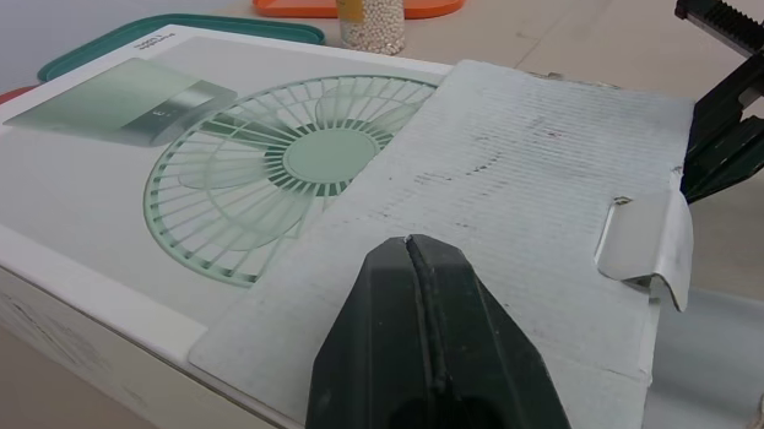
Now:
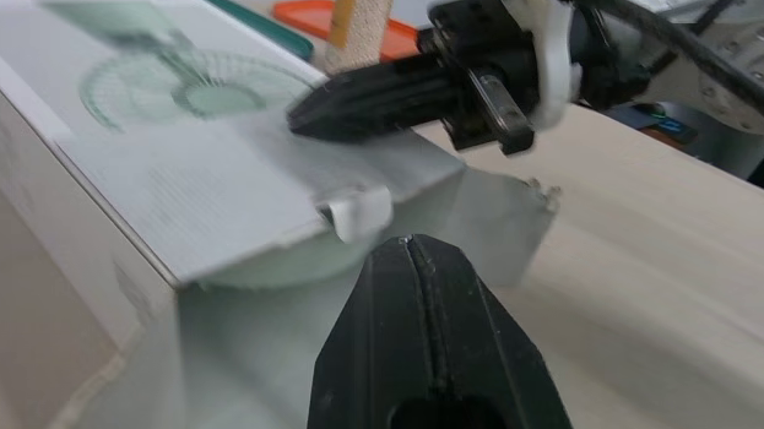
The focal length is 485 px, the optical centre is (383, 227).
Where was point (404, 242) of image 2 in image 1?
on the gripper
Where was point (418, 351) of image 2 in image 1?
on the gripper
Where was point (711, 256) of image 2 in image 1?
out of view
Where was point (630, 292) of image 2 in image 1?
out of view
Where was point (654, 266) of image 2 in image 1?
out of view
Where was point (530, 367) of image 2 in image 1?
on the gripper
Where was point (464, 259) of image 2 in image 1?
on the gripper
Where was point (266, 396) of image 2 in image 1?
out of view
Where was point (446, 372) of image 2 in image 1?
on the gripper
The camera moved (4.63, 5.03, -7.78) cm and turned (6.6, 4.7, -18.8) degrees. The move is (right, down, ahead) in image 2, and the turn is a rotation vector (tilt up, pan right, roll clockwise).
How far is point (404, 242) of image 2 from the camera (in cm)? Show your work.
In image 1: it moves with the camera, so can't triangulate
Estimated depth ≈ 8.6 cm
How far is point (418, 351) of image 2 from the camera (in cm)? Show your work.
In image 1: it moves with the camera, so can't triangulate
Estimated depth ≈ 6.2 cm
